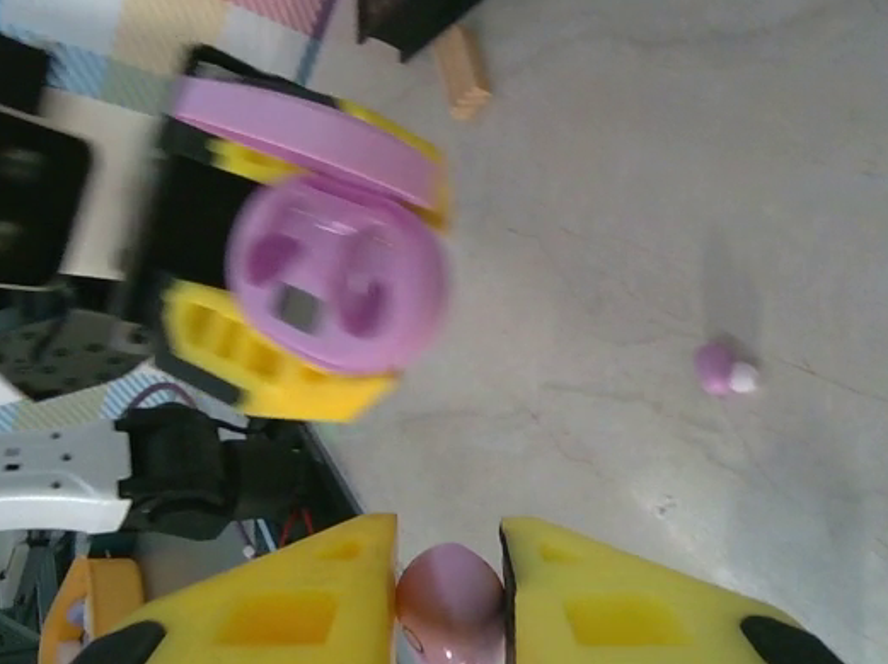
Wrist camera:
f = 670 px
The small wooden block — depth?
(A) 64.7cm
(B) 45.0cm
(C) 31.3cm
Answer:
(B) 45.0cm
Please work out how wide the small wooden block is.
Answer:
3.0cm
